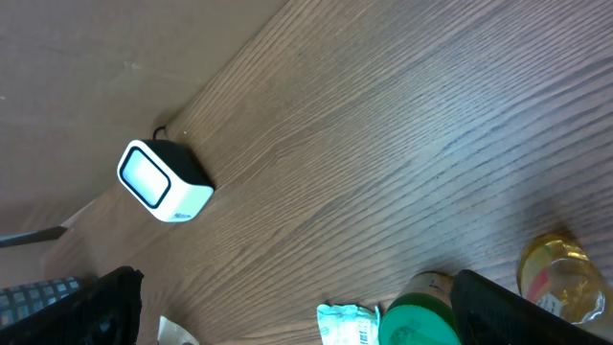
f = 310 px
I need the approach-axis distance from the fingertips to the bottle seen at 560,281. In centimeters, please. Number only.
8.3
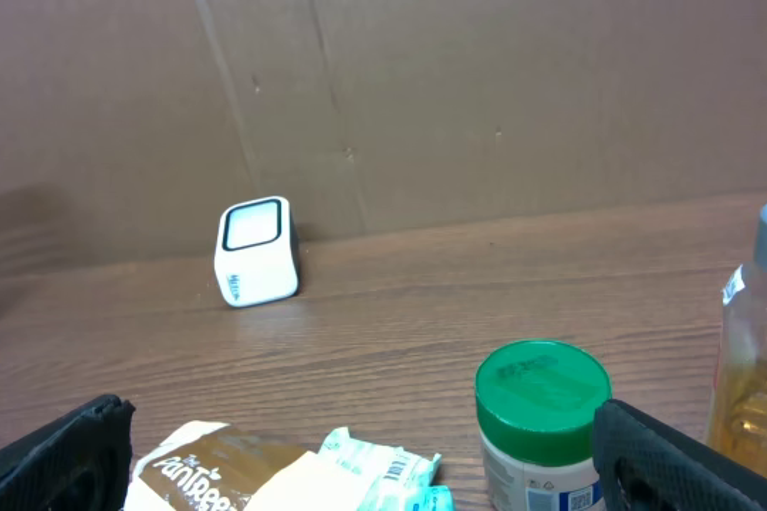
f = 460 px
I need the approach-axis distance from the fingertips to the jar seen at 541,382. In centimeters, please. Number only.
11.0
